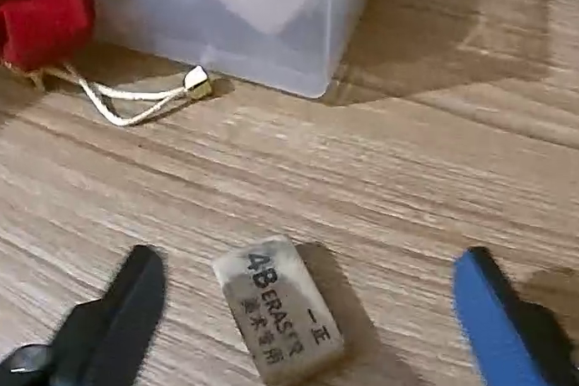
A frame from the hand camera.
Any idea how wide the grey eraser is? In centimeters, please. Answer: 2.4cm.
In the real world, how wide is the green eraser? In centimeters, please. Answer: This photo doesn't show any green eraser.
